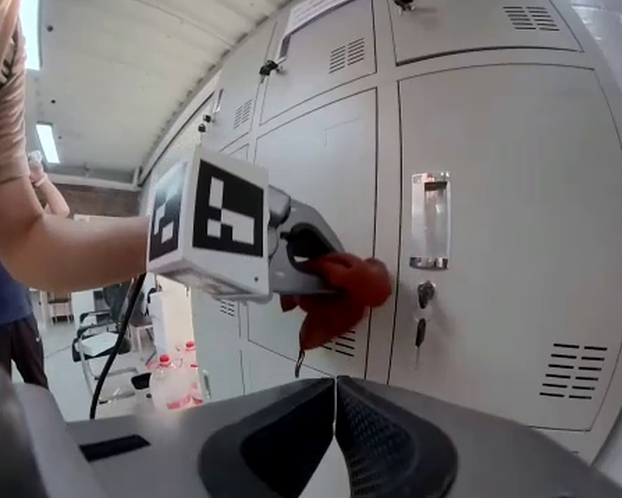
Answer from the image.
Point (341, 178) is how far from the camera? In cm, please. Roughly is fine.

Somewhere near 28 cm.

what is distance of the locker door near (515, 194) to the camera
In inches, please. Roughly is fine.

I'd estimate 6 in.

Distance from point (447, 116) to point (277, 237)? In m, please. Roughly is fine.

That's roughly 0.23 m.

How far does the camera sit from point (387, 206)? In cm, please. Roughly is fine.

Close to 24 cm.

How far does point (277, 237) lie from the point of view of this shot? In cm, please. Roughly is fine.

18 cm, roughly.

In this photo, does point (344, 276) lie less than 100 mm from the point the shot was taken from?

No.

